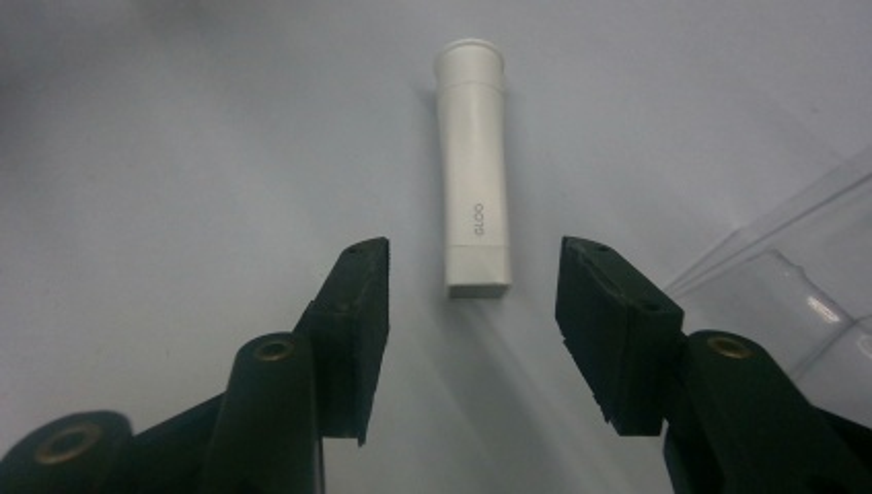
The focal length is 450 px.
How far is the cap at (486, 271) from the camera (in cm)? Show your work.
Physical span ≈ 1.8 cm
Edges: (447, 271), (511, 271)
Span in the image = 511 - 447 = 64 px
Distance from the camera = focal length · physical span / span in the image = 450 · 1.8 / 64 = 12.7 cm
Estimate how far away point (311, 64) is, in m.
0.185
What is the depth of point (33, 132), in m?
0.173
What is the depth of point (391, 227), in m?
0.156
